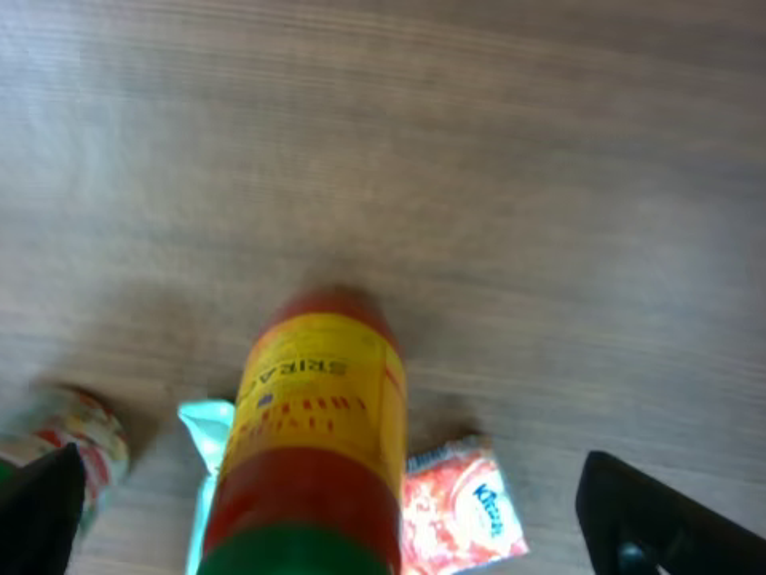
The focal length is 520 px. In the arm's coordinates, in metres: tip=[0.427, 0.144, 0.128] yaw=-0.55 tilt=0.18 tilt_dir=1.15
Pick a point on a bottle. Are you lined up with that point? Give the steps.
Bottle: pixel (310, 440)
Spot straight below the gripper: (336, 341)
Offset right in the picture ≈ -0.006 m
Offset up in the picture ≈ -0.009 m
Picture right, in the arm's axes = (cos(yaw), sin(yaw)) = (cos(-0.55), sin(-0.55)) = (0.853, -0.523)
Picture up, in the arm's axes = (-sin(yaw), cos(yaw)) = (0.523, 0.853)
Move = offset right × picture right + offset up × picture up = -0.006 × (0.853, -0.523) + (-0.009) × (0.523, 0.853) = (-0.010, -0.005) m
New position = tip + move = (0.427, 0.144) + (-0.010, -0.005) = (0.417, 0.139) m
Distance to move = √((-0.010)² + (-0.005)²) = 0.011 m
Lined up (within 0.02 m)? 0.011 < 0.02, so yes
